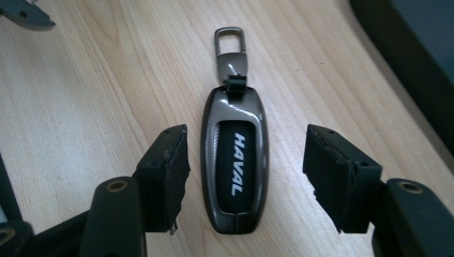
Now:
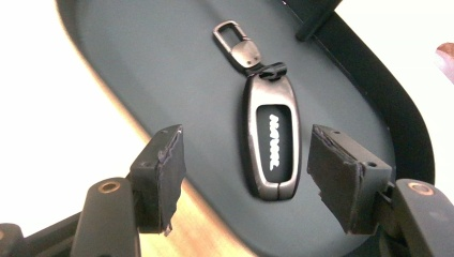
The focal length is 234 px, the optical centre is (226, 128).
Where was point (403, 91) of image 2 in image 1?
out of view
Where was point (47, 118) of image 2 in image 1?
[311, 62]
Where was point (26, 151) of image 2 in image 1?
[291, 88]
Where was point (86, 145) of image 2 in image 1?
[343, 93]
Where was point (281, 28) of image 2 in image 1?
out of view
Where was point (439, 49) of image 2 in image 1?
out of view
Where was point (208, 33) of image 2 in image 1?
out of view
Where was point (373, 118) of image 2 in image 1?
out of view
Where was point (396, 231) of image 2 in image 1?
on the gripper
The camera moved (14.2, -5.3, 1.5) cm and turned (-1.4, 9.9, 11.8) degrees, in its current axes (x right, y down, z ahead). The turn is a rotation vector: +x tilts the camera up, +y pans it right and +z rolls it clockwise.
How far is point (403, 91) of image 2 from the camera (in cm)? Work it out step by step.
In image 1: out of view, so can't triangulate
Depth ≈ 16.4 cm
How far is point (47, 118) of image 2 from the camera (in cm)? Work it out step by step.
In image 1: (311, 62)
Lens distortion: small
Corrected for the turn = (311, 62) rotated by (1.4, -9.9, -11.8) degrees = (253, 47)
Shift in x = 253 − 47 = 206 px
Pixels from centre = 253 − 226 = 27 px
Depth = (focal length × move right − pixels from centre × move ahead) / shift = (234 × 14.2 − 27 × 1.5) / 206 = (3322.8 − 40.5) / 206 = 3282.3 / 206 = 15.9 cm
